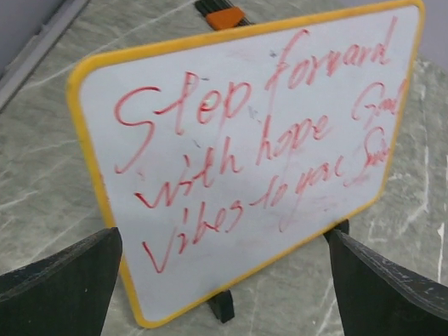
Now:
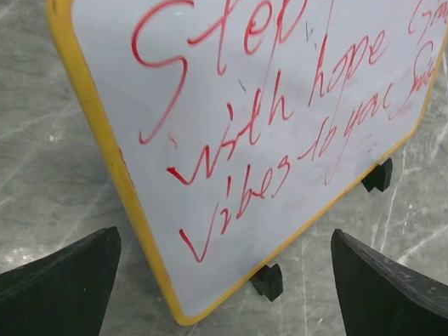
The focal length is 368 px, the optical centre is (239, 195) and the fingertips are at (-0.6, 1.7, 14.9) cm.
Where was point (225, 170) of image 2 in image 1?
[183, 203]
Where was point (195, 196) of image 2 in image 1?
[157, 218]
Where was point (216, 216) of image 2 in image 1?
[174, 237]
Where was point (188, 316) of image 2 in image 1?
[147, 319]
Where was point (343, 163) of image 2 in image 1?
[299, 216]
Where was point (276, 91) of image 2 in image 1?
[226, 151]
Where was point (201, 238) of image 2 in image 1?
[161, 253]
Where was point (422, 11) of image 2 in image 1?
[364, 104]
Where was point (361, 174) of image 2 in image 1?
[320, 229]
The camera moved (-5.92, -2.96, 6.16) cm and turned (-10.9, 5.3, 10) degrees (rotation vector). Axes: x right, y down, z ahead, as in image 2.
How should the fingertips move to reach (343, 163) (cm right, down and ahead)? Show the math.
Same point in image 1: (299, 216)
Lens distortion: small
Without the rotation = (299, 216) rotated by (10.9, -5.3, -10) degrees = (262, 138)
Shift in x = 262 − 343 = -81 px
Pixels from centre = 262 − 239 = 23 px
Depth = (focal length × move right − pixels from centre × move ahead) ÷ shift = (368 × (-5.92) − 23 × 6.16) ÷ (-81) = (-2178.56 − 141.68) ÷ (-81) = -2320.24 ÷ (-81) = 28.6 cm
Right of the camera = (x − centre x) × depth ÷ focal length = (343 − 239) × 28.6 ÷ 368 = 8.1 cm
Down from the camera = (y − centre y) × depth ÷ focal length = (163 − 195) × 28.6 ÷ 368 = -2.5 cm
Offset = (right, down, depth) − fingertips = (8.1, -2.5, 28.6) − (-0.6, 1.7, 14.9) = (8.7, -4.2, 13.7) cm
Between the fingers? no
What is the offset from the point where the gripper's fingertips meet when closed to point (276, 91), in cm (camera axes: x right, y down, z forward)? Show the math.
Same point in image 1: (226, 151)
Lens distortion: small
Without the rotation = (226, 151) rotated by (10.9, -5.3, -10) degrees = (176, 83)
Shift in x = 176 − 276 = -100 px
Pixels from centre = 176 − 239 = -63 px
Depth = (focal length × move right − pixels from centre × move ahead) ÷ shift = (368 × (-5.92) − (-63) × 6.16) ÷ (-100) = (-2178.56 − (-388.08)) ÷ (-100) = -1790.48 ÷ (-100) = 17.9 cm
Right of the camera = (x − centre x) × depth ÷ focal length = (276 − 239) × 17.9 ÷ 368 = 1.8 cm
Down from the camera = (y − centre y) × depth ÷ focal length = (91 − 195) × 17.9 ÷ 368 = -5.1 cm
Offset = (right, down, depth) − fingertips = (1.8, -5.1, 17.9) − (-0.6, 1.7, 14.9) = (2.4, -6.8, 3.0) cm
Between the fingers? no
